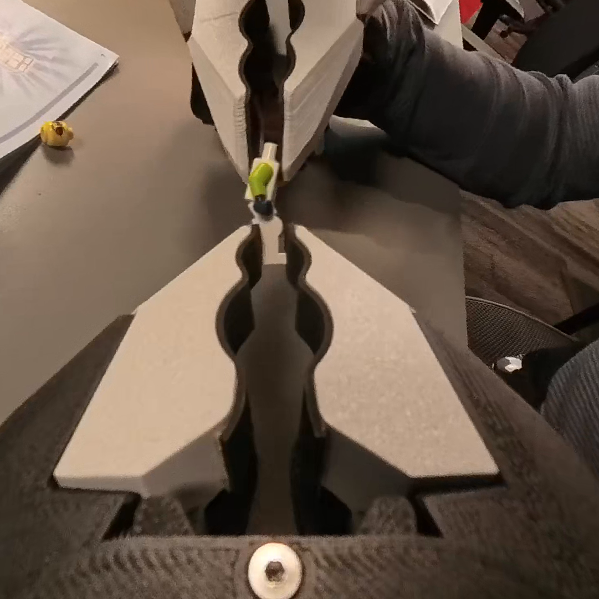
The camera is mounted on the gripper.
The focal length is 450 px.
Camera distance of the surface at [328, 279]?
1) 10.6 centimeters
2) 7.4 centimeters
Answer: 1
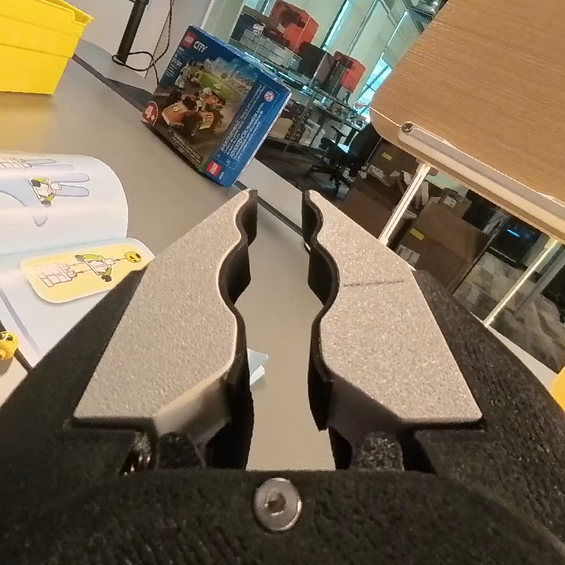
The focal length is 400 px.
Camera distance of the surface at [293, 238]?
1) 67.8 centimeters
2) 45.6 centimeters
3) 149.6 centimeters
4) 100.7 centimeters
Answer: 2
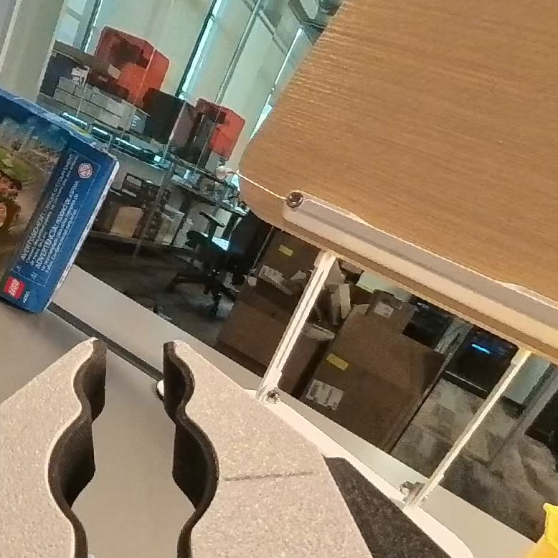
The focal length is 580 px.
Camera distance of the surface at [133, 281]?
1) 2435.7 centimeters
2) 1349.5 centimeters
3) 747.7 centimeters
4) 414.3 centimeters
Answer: 4
